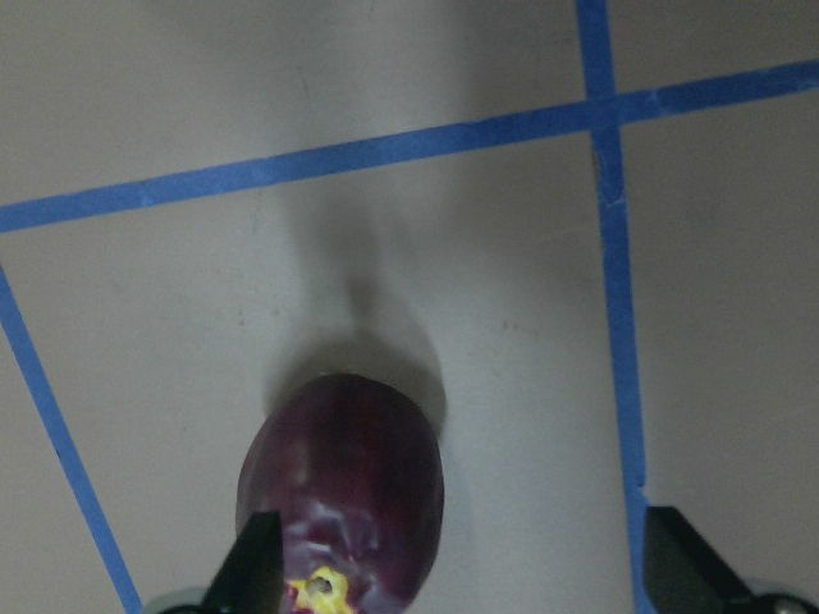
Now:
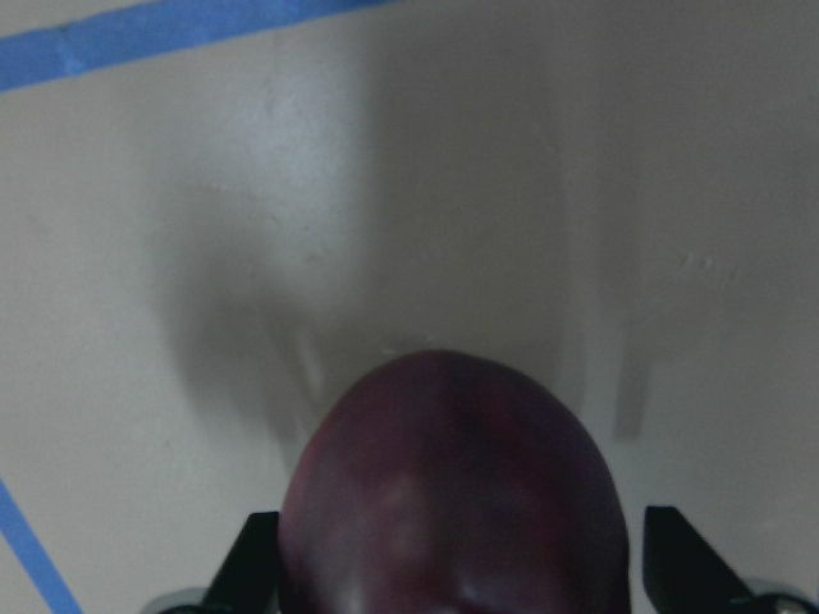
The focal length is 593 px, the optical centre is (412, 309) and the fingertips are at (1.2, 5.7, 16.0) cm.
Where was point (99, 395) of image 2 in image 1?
[144, 394]
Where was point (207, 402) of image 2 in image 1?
[211, 402]
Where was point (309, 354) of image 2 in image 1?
[274, 373]
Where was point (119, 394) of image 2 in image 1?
[157, 394]
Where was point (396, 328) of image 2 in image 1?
[327, 359]
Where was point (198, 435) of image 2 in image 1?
[204, 424]
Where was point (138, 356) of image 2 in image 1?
[170, 370]
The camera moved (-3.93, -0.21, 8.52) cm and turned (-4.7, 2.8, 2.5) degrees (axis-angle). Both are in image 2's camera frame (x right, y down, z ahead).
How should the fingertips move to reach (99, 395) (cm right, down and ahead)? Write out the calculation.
In image 1: (144, 394)
Lens distortion: small
Without the rotation = (144, 394) rotated by (4.7, -2.8, -2.5) degrees = (114, 359)
Disparity in y = 359 - 395 = -36 px
Pixels from centre = 359 - 309 = 50 px
Depth = (focal length * move down - pixels from centre * move ahead) / disparity = (593 * (-0.21) - 50 * 8.52) / (-36) = (-124.53 - 426) / (-36) = -550.53 / (-36) = 15.3 cm
Right of the camera = (x - centre x) * depth / focal length = (99 - 412) * 15.3 / 593 = -8.1 cm
Down from the camera = (y - centre y) * depth / focal length = (395 - 309) * 15.3 / 593 = 2.2 cm
From the fingertips = (right, down, depth) - fingertips = (-8.1, 2.2, 15.3) - (1.2, 5.7, 16.0) = (-9.3, -3.5, -0.7) cm
Would the fingertips close on that exact spot? no
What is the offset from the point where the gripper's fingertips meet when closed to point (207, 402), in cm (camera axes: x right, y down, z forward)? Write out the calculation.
In image 1: (211, 402)
Lens distortion: small
Without the rotation = (211, 402) rotated by (4.7, -2.8, -2.5) degrees = (184, 363)
Disparity in y = 363 - 402 = -39 px
Pixels from centre = 363 - 309 = 54 px
Depth = (focal length * move down - pixels from centre * move ahead) / disparity = (593 * (-0.21) - 54 * 8.52) / (-39) = (-124.53 - 460.08) / (-39) = -584.61 / (-39) = 15.0 cm
Right of the camera = (x - centre x) * depth / focal length = (207 - 412) * 15.0 / 593 = -5.2 cm
Down from the camera = (y - centre y) * depth / focal length = (402 - 309) * 15.0 / 593 = 2.4 cm
From the fingertips = (right, down, depth) - fingertips = (-5.2, 2.4, 15.0) - (1.2, 5.7, 16.0) = (-6.4, -3.3, -1.0) cm
Would the fingertips close on that exact spot? no
